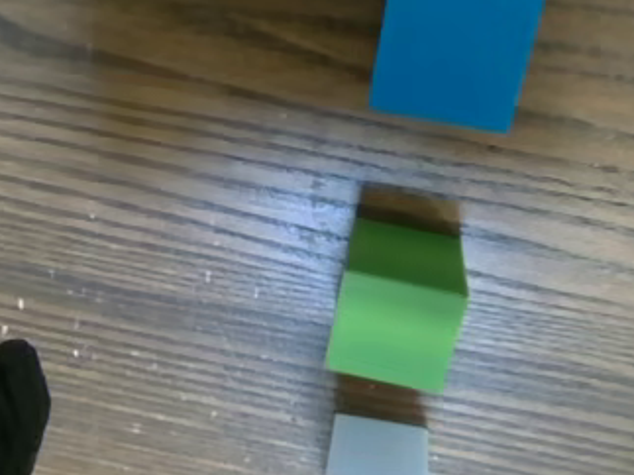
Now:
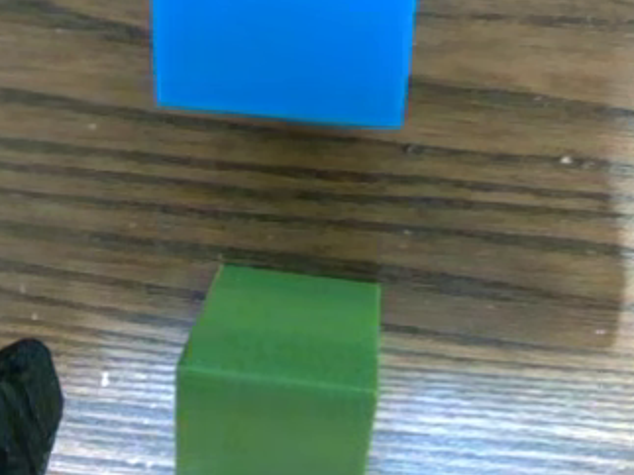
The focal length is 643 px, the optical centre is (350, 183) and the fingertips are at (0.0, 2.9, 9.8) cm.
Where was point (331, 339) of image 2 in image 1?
[436, 267]
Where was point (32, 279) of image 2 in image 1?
[221, 216]
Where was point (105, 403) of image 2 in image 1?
[255, 311]
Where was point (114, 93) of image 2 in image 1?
[305, 95]
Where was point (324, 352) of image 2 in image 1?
[433, 273]
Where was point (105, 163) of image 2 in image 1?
[288, 141]
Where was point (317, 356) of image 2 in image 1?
[429, 275]
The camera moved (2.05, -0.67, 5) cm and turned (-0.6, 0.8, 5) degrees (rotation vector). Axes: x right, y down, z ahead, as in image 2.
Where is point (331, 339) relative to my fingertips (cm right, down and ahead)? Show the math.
Same point in image 1: (436, 267)
Lens distortion: small
Corrected for the turn = (436, 267) rotated by (0.6, -0.8, -5) degrees = (433, 253)
Parallax in x = 433 - 331 = 102 px
Pixels from centre = 433 - 350 = 83 px
Depth = (focal length * move right - pixels from centre * move ahead) / parallax = (643 * 2.05 - 83 * 5) / 102 = (1318.15 - 415) / 102 = 903.15 / 102 = 8.9 cm
Right of the camera = (x - centre x) * depth / focal length = (331 - 350) * 8.9 / 643 = -0.3 cm
Down from the camera = (y - centre y) * depth / focal length = (339 - 183) * 8.9 / 643 = 2.2 cm
Offset = (right, down, depth) - fingertips = (-0.3, 2.2, 8.9) - (0.0, 2.9, 9.8) = (-0.3, -0.7, -0.9) cm
Would closing now pinch that exact spot? maybe
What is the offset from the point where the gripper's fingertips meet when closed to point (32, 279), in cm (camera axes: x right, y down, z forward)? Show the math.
Same point in image 1: (221, 216)
Lens distortion: small
Corrected for the turn = (221, 216) rotated by (0.6, -0.8, -5) degrees = (215, 221)
Parallax in x = 215 - 32 = 183 px
Pixels from centre = 215 - 350 = -135 px
Depth = (focal length * move right - pixels from centre * move ahead) / parallax = (643 * 2.05 - (-135) * 5) / 183 = (1318.15 - (-675)) / 183 = 1993.15 / 183 = 10.9 cm
Right of the camera = (x - centre x) * depth / focal length = (32 - 350) * 10.9 / 643 = -5.4 cm
Down from the camera = (y - centre y) * depth / focal length = (279 - 183) * 10.9 / 643 = 1.6 cm
Offset = (right, down, depth) - fingertips = (-5.4, 1.6, 10.9) - (0.0, 2.9, 9.8) = (-5.4, -1.3, 1.1) cm
Would closing now pinch that exact spot? no
